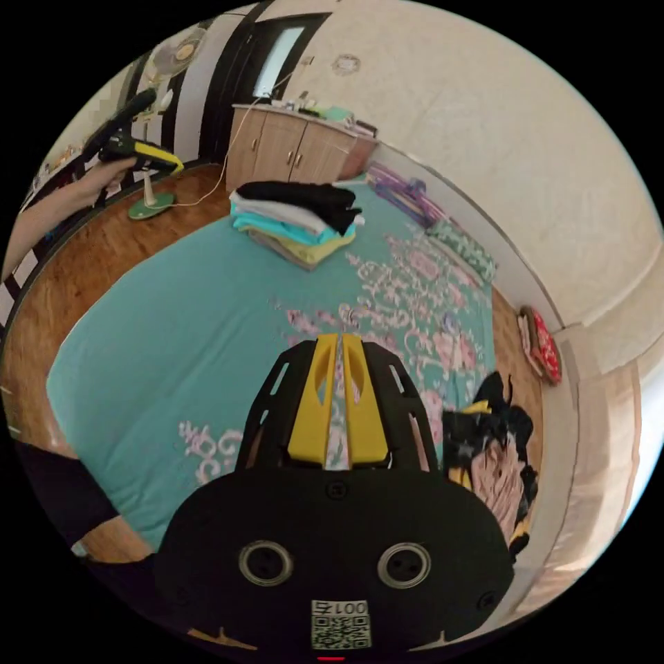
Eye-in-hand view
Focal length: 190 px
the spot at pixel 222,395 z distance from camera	376 mm.
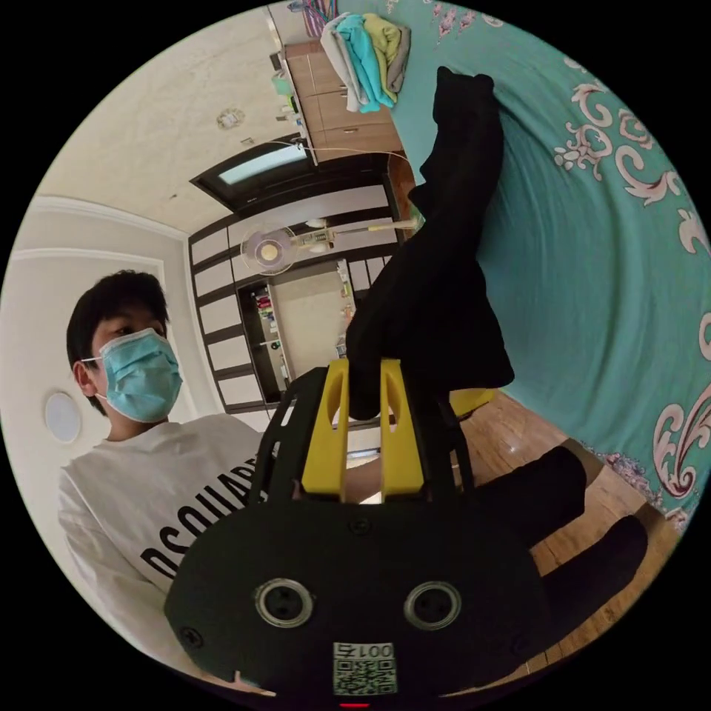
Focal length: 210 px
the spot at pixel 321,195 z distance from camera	2484 mm.
